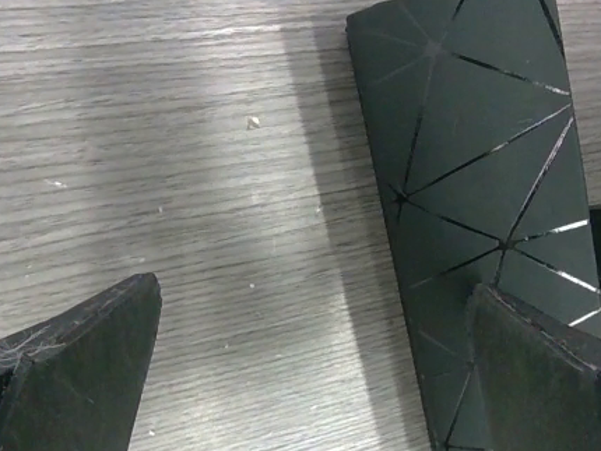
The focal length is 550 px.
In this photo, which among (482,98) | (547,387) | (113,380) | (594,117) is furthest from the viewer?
(594,117)

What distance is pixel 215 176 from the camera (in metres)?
0.171

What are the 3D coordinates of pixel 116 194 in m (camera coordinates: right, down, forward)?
(-0.054, -0.009, 0.164)

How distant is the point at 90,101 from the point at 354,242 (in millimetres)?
93

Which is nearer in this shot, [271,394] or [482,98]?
[482,98]

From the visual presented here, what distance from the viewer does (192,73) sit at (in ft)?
0.546

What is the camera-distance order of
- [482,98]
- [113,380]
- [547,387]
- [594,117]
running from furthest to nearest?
[594,117]
[482,98]
[113,380]
[547,387]

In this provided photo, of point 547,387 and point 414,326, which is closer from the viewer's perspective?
point 547,387

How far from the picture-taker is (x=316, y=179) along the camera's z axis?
18.0 cm

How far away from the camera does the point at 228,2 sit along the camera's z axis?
16.7 centimetres

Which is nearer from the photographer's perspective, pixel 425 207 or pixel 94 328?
pixel 94 328

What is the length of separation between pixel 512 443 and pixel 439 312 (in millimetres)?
53

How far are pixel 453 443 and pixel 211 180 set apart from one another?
11.2 cm

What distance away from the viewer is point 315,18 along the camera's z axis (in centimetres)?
17.5

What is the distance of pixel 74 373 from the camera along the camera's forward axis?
0.329 feet

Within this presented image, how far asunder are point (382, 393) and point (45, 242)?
0.122 m

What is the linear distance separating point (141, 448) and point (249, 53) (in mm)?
129

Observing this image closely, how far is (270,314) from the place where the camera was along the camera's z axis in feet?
0.592

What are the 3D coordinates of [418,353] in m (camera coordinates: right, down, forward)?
(0.037, 0.041, 0.171)

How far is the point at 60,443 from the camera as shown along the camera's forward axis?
95mm

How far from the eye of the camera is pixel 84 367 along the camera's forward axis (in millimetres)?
105

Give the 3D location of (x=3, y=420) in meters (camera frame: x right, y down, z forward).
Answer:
(-0.042, 0.028, 0.078)

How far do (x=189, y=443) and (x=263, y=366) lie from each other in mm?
34
